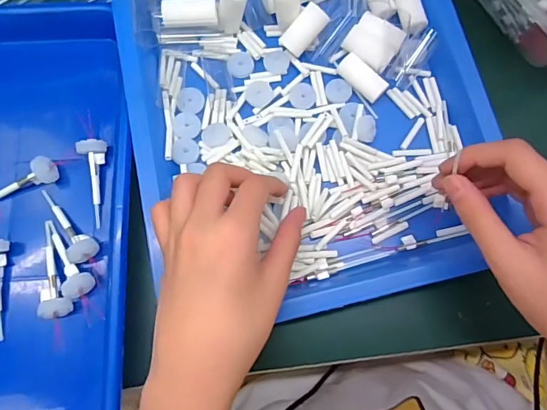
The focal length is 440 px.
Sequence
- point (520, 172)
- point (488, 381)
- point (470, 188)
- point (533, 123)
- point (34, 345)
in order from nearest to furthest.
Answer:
point (520, 172) < point (470, 188) < point (34, 345) < point (533, 123) < point (488, 381)

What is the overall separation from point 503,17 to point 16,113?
455 mm

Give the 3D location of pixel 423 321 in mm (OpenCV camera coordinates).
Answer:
(113, 86, 331)

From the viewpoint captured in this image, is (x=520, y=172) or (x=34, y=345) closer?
(x=520, y=172)

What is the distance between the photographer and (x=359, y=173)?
33.3 centimetres

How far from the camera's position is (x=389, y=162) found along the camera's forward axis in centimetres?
33.7

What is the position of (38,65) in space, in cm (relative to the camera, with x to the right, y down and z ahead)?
(-23.3, -14.2, 45.4)

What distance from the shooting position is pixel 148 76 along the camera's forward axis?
0.345 metres

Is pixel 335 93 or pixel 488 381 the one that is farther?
pixel 488 381

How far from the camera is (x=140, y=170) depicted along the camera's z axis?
1.055ft

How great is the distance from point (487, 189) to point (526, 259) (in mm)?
65

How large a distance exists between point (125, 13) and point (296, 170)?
0.587 feet

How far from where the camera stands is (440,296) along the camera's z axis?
327mm

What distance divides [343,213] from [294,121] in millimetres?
83

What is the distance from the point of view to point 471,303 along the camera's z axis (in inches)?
12.44

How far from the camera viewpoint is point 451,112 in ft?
1.107

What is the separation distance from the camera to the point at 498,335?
0.307 metres

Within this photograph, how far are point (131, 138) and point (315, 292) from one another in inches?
6.77

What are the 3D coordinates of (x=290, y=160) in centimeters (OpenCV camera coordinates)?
(1.4, -3.5, 33.5)

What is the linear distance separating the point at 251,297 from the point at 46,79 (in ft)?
1.147

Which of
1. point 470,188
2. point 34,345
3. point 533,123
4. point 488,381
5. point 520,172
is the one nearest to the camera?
point 520,172

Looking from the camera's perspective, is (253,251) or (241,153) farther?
(241,153)

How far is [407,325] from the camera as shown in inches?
13.16
